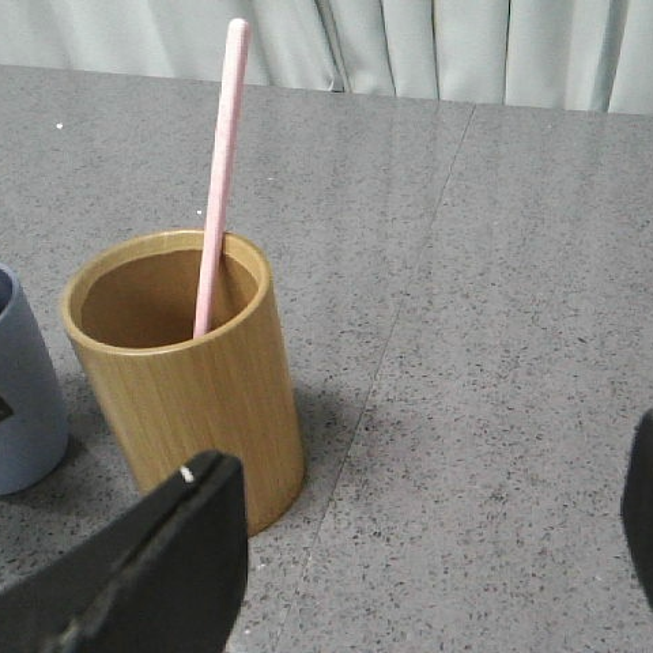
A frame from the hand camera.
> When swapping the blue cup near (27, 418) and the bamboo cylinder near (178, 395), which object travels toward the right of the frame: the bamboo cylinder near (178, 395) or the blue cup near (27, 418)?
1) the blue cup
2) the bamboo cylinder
1)
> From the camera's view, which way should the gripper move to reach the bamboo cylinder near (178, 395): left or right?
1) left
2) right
1)
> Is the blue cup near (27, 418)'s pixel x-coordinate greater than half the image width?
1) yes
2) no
2)
